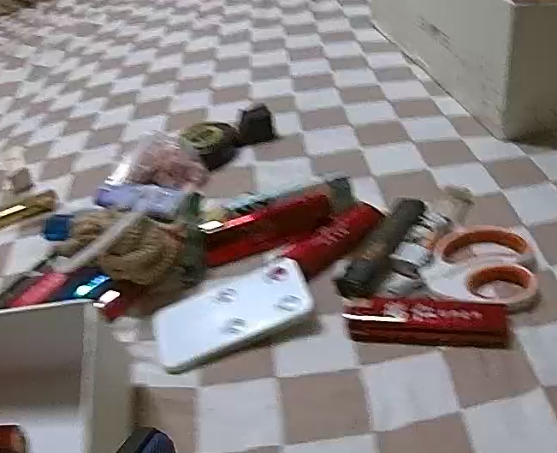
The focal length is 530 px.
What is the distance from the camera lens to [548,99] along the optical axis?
1.194 feet

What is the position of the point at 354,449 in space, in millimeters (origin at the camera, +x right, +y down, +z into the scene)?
(29, 92, 204)

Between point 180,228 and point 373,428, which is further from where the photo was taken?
point 180,228

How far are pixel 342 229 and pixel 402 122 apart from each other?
15.3 centimetres

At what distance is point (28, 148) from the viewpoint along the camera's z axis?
1.630ft

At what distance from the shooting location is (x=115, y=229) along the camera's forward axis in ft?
0.93

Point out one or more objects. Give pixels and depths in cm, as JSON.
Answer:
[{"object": "tray", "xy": [91, 375], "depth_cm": 19.1}]

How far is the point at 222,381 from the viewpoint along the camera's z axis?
0.814 feet

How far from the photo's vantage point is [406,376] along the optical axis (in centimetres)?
23.0

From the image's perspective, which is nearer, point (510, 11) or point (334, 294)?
point (334, 294)

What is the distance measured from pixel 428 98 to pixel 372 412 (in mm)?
319

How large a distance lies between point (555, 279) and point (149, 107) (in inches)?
15.78

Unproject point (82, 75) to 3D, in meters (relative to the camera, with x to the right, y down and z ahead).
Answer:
(-0.254, -0.189, 0.619)

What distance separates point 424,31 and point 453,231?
0.834 ft

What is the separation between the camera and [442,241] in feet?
0.95

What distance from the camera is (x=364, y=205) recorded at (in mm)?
324

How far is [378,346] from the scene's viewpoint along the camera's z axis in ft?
0.82

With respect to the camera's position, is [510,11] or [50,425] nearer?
[50,425]
